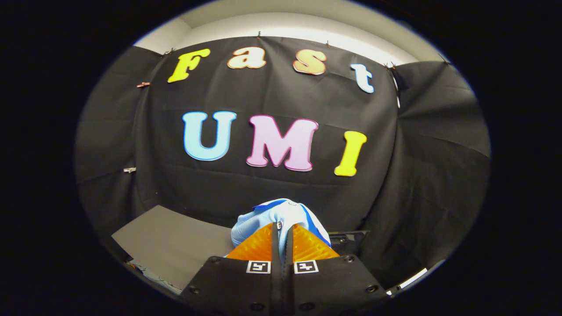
Q: Relative to the camera, is the black cloth wall at <272, 184> nearer than point <293, 245>? Return a boolean.
A: false
Q: Give the 3D distance separating point <197, 154> and the black cloth wall at <272, 184>. (in m)
A: ~0.492 metres
Q: In this picture, how far from the camera is point <290, 175>? (in m)
A: ~0.794 metres
Q: I'd like the distance from the camera to point <197, 154>. (in m)
A: ~0.740 metres
Q: How much farther off is point <345, 151> than point <243, 249>? (in m)
A: ~0.697 metres
